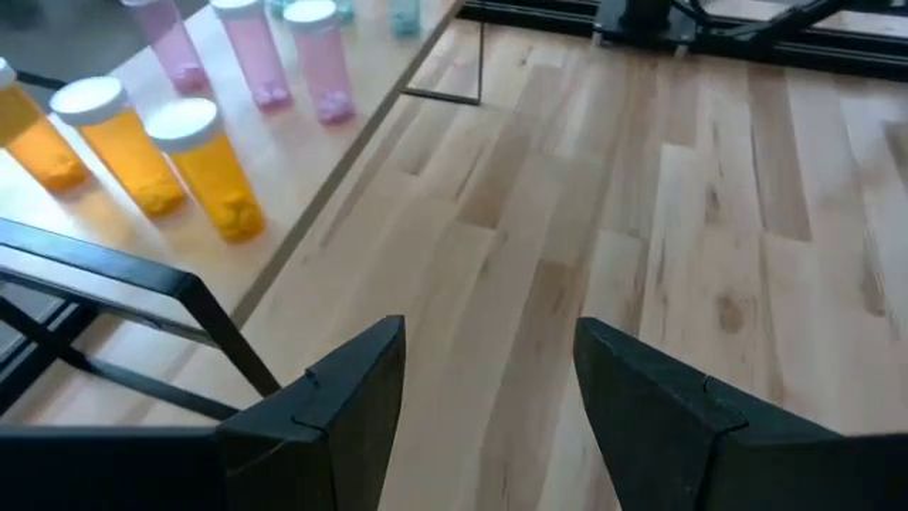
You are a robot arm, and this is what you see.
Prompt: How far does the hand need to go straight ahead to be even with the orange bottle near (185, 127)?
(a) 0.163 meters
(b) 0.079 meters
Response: b

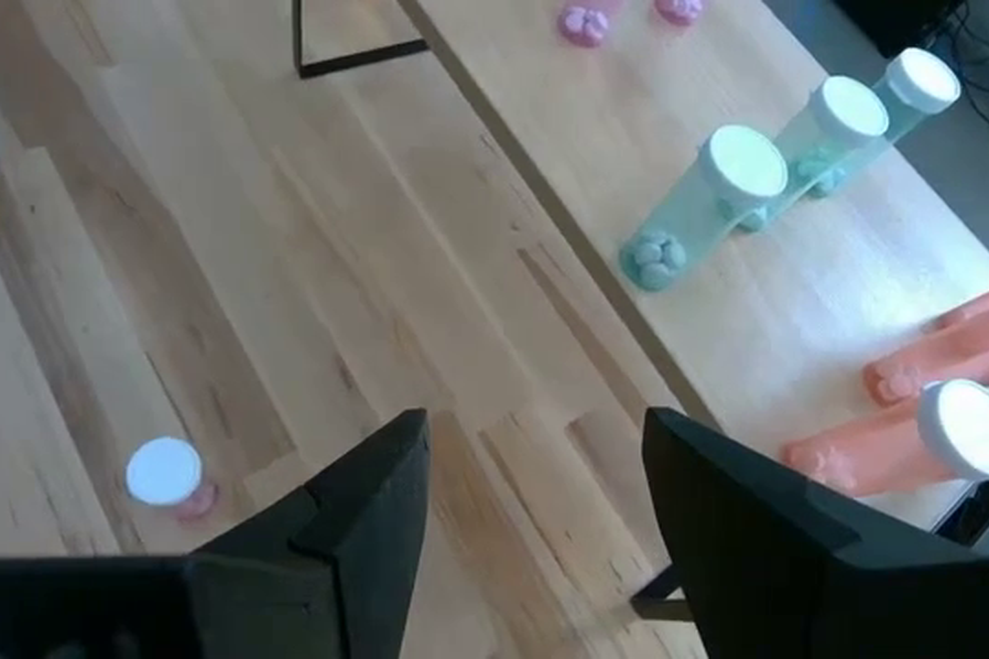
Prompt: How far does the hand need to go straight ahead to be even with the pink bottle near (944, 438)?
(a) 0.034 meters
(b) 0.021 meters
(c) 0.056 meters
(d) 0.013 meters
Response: a

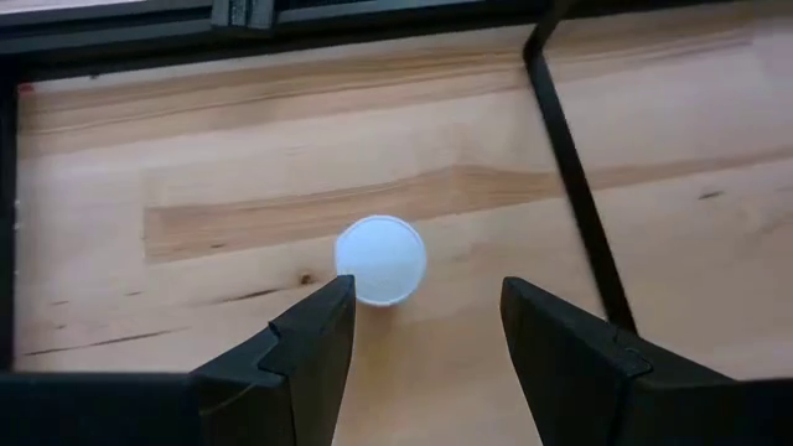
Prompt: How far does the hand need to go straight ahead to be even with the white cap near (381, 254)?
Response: 0.009 meters.

